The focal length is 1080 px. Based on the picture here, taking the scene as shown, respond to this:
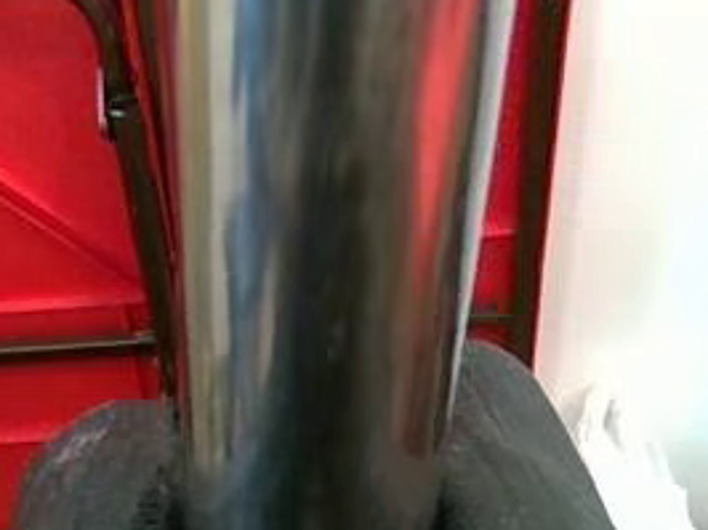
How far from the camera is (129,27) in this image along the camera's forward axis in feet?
1.984

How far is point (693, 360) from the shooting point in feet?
3.059

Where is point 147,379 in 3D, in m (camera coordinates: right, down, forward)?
(-0.149, 0.083, 0.779)

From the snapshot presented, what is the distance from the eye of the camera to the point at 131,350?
758 mm

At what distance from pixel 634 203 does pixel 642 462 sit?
0.638 ft

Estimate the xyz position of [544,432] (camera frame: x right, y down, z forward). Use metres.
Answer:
(0.013, 0.012, 0.083)

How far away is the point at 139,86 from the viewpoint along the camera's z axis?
24.11 inches

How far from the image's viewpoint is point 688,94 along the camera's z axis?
79.7cm

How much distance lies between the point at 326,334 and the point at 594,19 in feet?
2.372

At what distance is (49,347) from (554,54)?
386 mm

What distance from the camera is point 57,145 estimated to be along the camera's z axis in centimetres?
66.7

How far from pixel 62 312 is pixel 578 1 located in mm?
400

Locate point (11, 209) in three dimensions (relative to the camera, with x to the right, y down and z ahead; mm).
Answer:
(-223, -37, 691)

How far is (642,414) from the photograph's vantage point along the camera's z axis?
0.946m

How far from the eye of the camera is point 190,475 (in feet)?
0.225

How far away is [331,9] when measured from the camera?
7.6 centimetres
